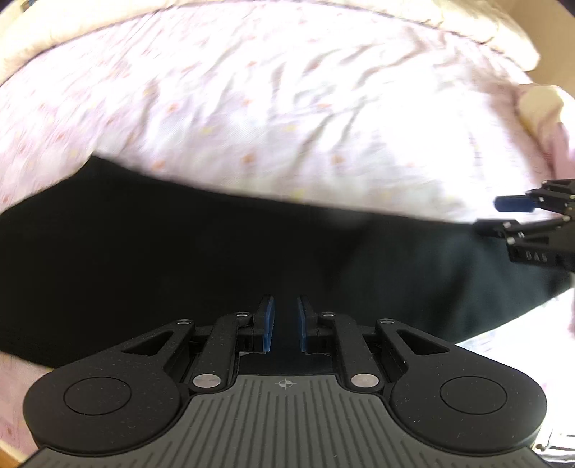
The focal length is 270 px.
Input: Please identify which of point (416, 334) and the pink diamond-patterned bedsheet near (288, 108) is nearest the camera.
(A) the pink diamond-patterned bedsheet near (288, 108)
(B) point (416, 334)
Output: B
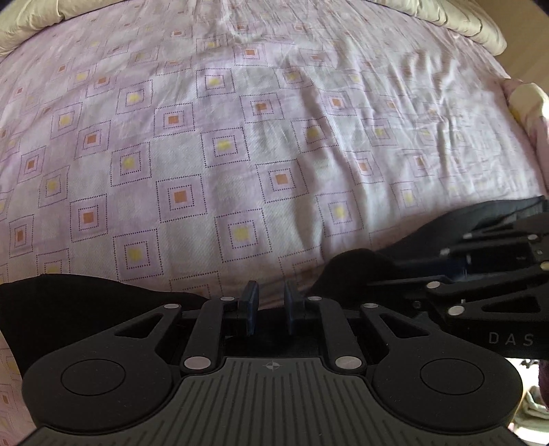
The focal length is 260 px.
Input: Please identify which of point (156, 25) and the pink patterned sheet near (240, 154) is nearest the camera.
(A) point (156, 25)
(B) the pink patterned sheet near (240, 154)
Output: B
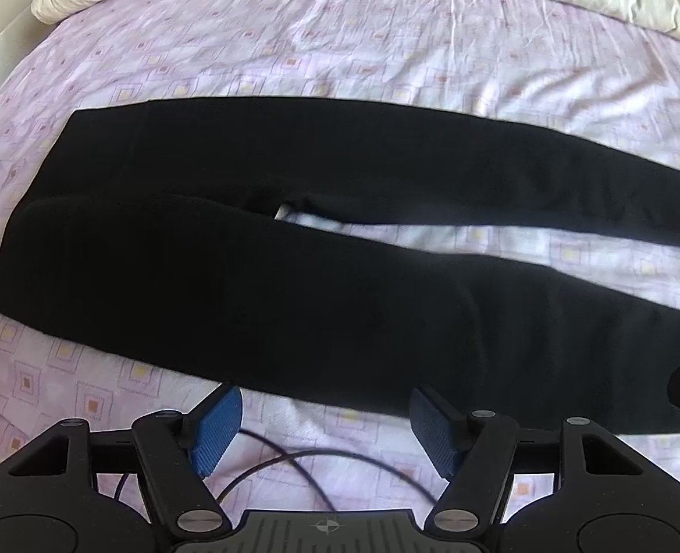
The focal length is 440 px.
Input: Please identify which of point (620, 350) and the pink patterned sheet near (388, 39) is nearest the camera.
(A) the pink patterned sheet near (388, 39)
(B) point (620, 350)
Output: B
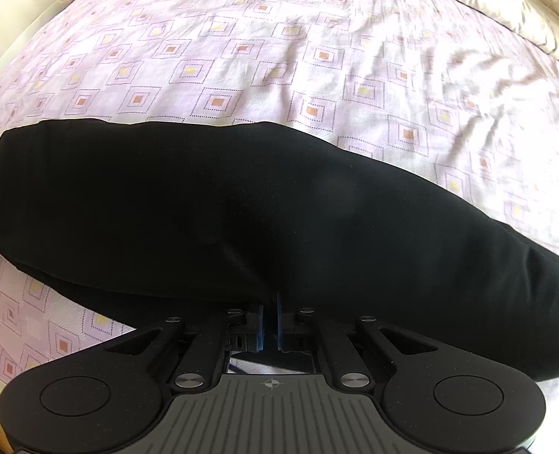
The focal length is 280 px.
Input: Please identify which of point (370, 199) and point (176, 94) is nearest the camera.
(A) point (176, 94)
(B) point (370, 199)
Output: B
